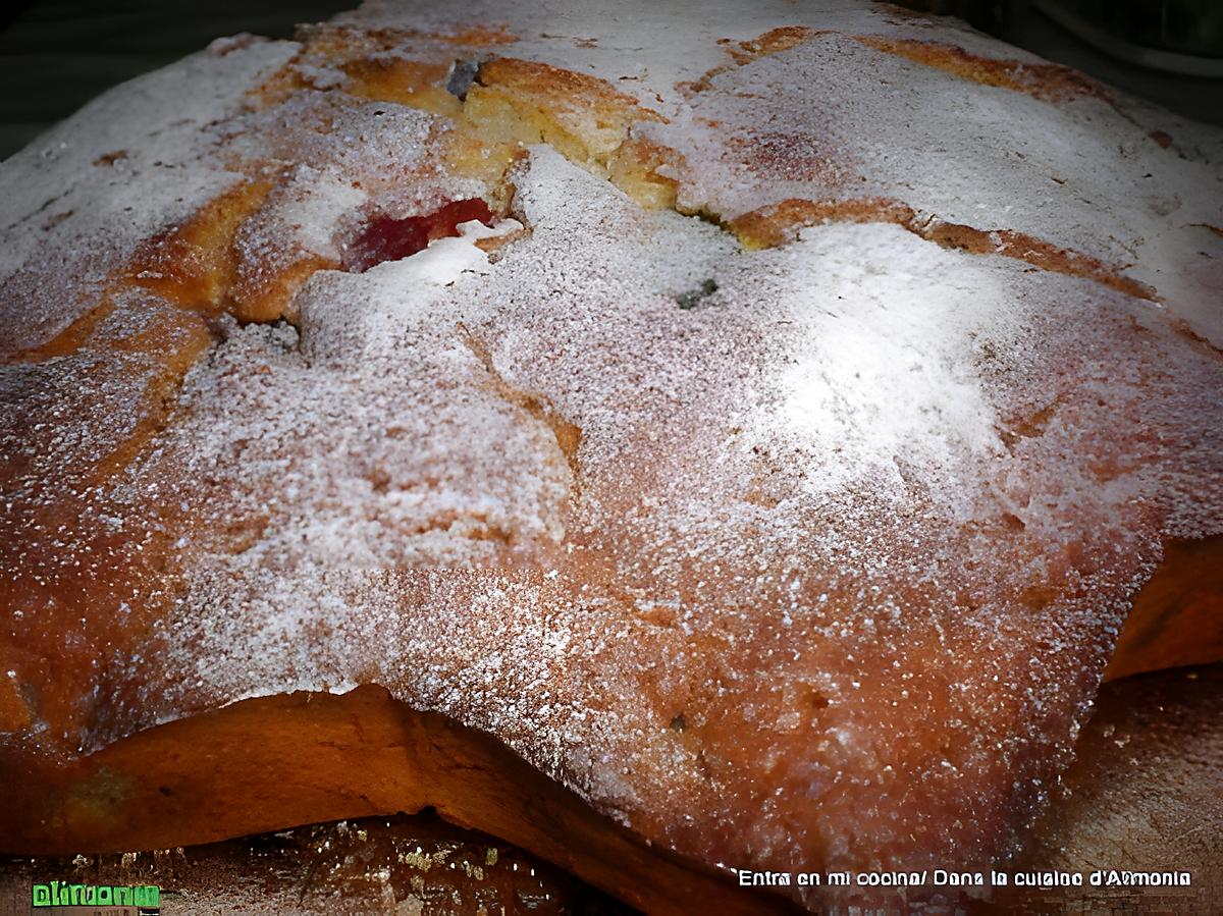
(1) Are the camera and the red candied fruit @ 409,233 separated by more than 20 inches? Yes or no?
Solution: no
(2) Depth of point 722,176 from the viewer? Use inches. Round it. Number only.
Solution: 10
(3) If I'm looking through this camera, how far away is point 604,714? Use inches. Round it. Number only.
Solution: 8
(4) Say the depth of point 64,467. Use inches. Round it. Number only.
Solution: 9
